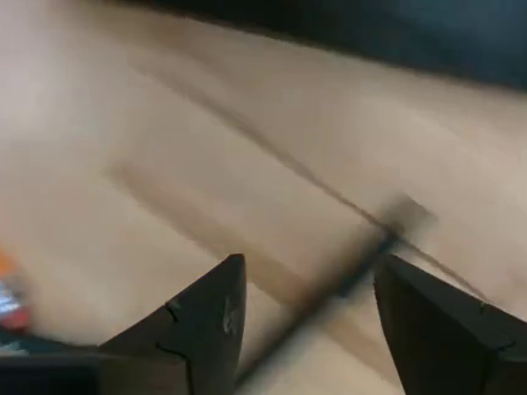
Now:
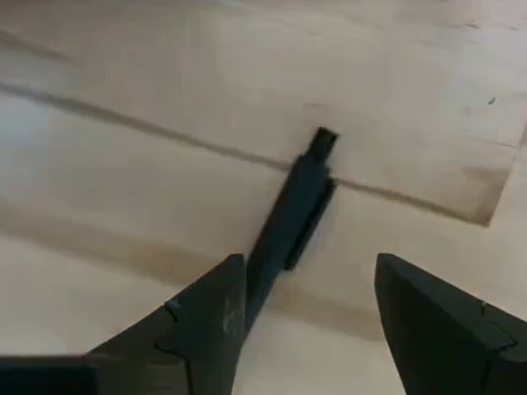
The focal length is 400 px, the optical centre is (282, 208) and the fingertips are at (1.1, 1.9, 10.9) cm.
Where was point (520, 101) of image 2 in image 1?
out of view
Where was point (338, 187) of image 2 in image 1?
[405, 246]
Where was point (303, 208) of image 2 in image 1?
[370, 249]
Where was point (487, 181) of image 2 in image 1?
[521, 285]
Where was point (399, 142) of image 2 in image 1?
[463, 231]
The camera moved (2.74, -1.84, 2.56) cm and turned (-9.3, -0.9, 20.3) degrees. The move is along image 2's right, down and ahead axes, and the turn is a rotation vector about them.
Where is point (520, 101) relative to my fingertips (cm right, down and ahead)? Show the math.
Match in image 1: out of view, so can't triangulate
Estimated depth ~ 10.5 cm
Right of the camera = (x - centre x) * depth / focal length = (520 - 282) * 10.5 / 400 = 6.2 cm
Down from the camera = (y - centre y) * depth / focal length = (101 - 208) * 10.5 / 400 = -2.8 cm
Offset = (right, down, depth) - fingertips = (6.2, -2.8, 10.5) - (1.1, 1.9, 10.9) = (5.1, -4.7, -0.4) cm
Would the fingertips close on that exact spot? no
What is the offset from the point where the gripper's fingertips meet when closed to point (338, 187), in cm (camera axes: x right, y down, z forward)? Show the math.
Match in image 1: (405, 246)
Lens distortion: small
With the camera's turn undone = (405, 246) rotated by (9.3, 0.9, -20.3) degrees = (407, 136)
Shift in x = 407 - 338 = 69 px
Pixels from centre = 407 - 282 = 125 px
Depth = (focal length * move right - pixels from centre * move ahead) / shift = (400 * 2.74 - 125 * 2.56) / 69 = (1096 - 320) / 69 = 776 / 69 = 11.2 cm
Right of the camera = (x - centre x) * depth / focal length = (338 - 282) * 11.2 / 400 = 1.6 cm
Down from the camera = (y - centre y) * depth / focal length = (187 - 208) * 11.2 / 400 = -0.6 cm
Offset = (right, down, depth) - fingertips = (1.6, -0.6, 11.2) - (1.1, 1.9, 10.9) = (0.5, -2.5, 0.3) cm
Would the fingertips close on that exact spot? no
